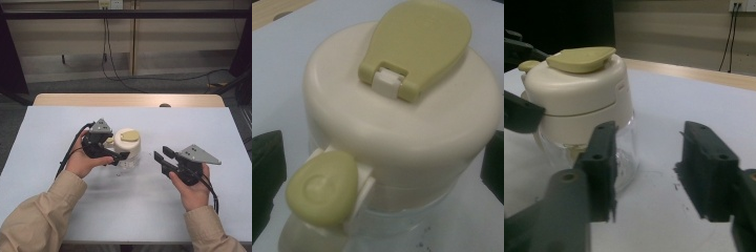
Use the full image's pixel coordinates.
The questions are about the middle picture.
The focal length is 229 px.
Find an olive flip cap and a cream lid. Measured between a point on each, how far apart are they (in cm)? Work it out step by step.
Olive flip cap: pixel (422, 43), depth ≈ 8.3 cm
Cream lid: pixel (401, 120), depth ≈ 7.3 cm
Offset across the image ≈ 3.0 cm
Depth offset = 8.3 - 7.3 = 1.0 cm
Total distance = √(offset across the image² + depth offset²) = √(3.0² + 1.0²) = 3.2 cm
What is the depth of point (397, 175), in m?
0.075
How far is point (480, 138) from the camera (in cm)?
7.6
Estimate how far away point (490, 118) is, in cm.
7.9
